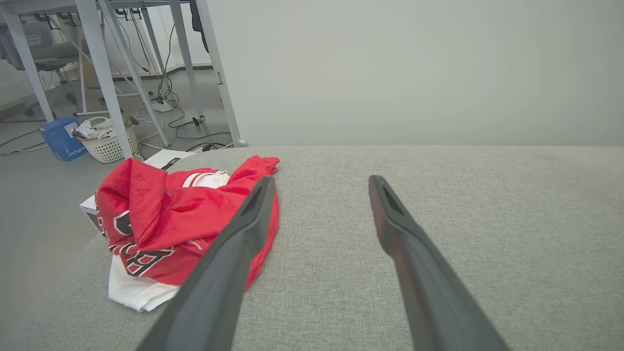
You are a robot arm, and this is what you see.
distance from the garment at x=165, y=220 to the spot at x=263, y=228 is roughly 7.3 inches
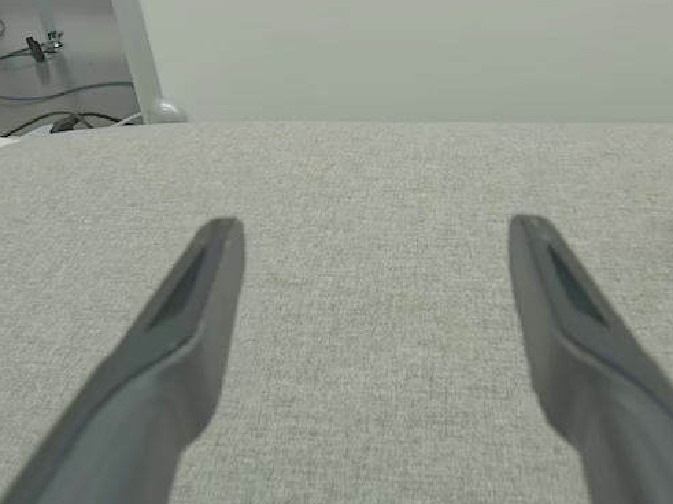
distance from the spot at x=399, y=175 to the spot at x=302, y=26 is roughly 12.7 inches
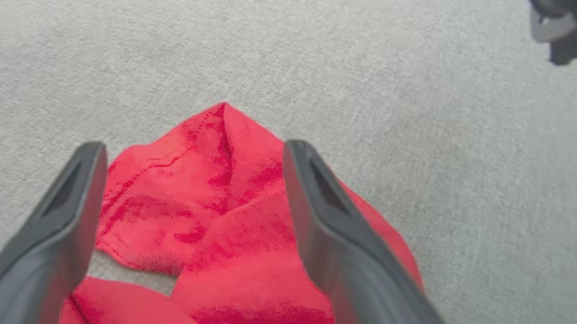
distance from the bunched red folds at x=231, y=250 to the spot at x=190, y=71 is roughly 6.7 inches
